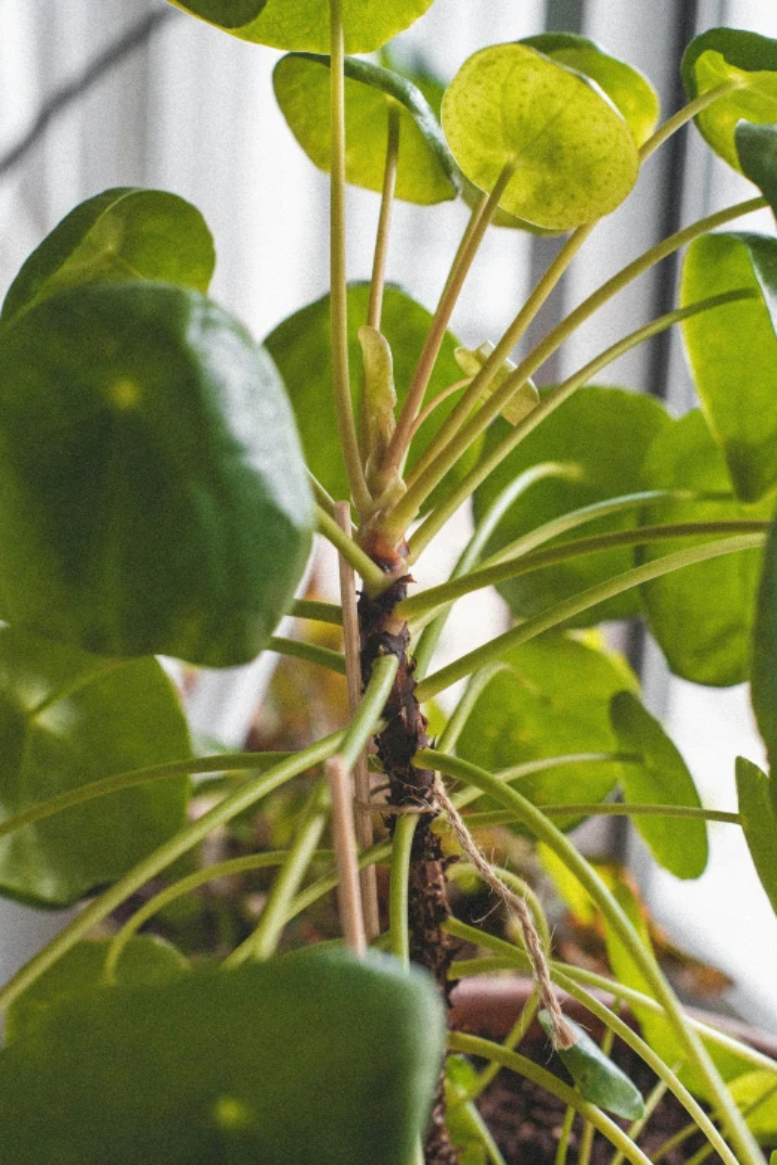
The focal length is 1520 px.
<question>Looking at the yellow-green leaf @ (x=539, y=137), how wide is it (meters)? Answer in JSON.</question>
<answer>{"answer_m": 0.044}</answer>
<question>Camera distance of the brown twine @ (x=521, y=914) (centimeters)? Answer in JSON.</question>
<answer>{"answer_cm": 31.4}</answer>
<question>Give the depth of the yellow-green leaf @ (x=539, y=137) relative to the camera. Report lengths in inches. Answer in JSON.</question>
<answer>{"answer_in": 12.7}</answer>
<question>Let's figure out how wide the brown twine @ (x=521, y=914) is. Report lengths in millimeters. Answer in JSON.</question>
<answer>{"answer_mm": 3}</answer>
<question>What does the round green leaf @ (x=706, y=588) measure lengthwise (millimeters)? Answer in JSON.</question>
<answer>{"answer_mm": 77}</answer>
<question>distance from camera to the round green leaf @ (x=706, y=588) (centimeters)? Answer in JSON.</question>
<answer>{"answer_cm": 43.5}</answer>
